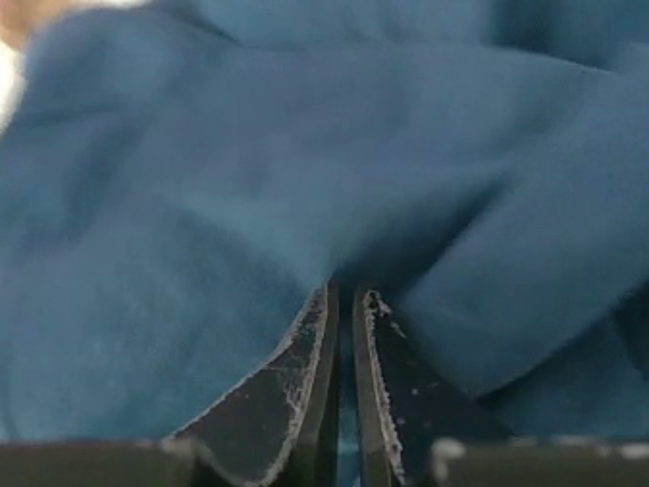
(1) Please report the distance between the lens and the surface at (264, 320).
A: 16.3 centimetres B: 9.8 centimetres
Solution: A
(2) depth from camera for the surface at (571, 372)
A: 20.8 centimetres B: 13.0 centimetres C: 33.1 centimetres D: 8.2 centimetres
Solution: B
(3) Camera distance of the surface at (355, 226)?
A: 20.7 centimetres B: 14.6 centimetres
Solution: B
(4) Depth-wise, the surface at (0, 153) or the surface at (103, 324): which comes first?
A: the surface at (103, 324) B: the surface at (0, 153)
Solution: A
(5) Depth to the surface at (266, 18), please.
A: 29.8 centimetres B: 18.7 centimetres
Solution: B
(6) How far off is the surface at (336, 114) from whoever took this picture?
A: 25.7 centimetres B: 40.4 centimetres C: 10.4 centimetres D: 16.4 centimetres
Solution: D
